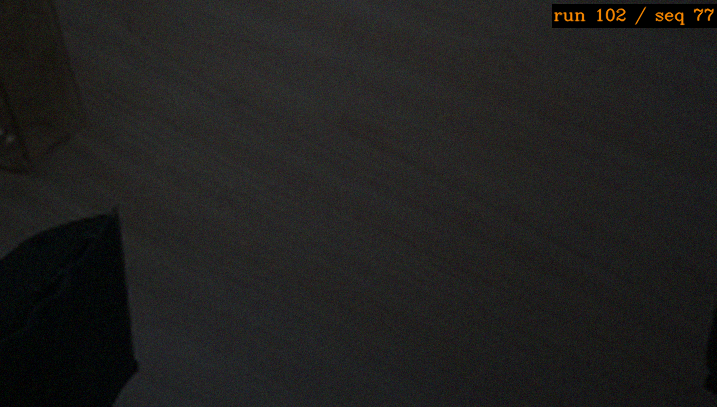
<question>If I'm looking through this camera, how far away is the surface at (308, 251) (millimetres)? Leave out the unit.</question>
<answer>212</answer>
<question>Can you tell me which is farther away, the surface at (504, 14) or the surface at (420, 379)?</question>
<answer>surface at (504, 14)</answer>
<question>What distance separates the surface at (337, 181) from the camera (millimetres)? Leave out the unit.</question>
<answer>227</answer>
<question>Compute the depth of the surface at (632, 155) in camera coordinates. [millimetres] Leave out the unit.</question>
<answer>241</answer>
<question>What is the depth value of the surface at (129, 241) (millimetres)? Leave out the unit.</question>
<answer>209</answer>
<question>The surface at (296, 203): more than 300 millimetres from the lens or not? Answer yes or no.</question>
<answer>No.</answer>
